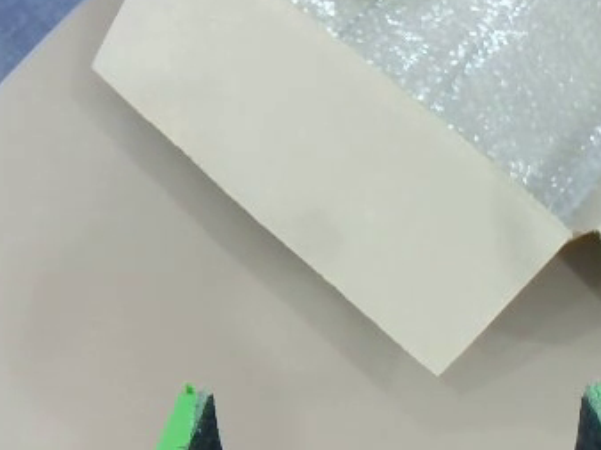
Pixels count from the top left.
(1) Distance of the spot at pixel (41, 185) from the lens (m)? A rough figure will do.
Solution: Approx. 0.49 meters.
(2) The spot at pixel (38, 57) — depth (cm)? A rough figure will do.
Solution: Approx. 51 centimeters.
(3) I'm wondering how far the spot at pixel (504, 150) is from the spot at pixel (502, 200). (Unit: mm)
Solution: Approx. 105 millimeters.
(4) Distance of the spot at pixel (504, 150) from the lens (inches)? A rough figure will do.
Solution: Approx. 18 inches.
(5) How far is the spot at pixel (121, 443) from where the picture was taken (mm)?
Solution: Approx. 445 millimeters.
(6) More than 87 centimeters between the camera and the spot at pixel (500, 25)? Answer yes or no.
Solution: No.
